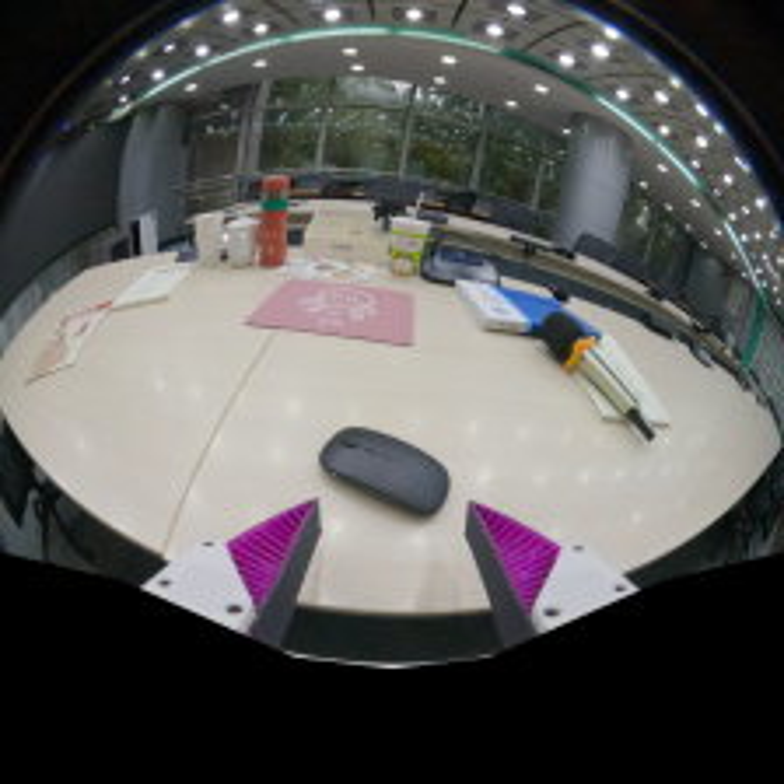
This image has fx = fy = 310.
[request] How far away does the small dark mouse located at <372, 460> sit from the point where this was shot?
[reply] around 236 mm
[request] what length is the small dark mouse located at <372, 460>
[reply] around 103 mm
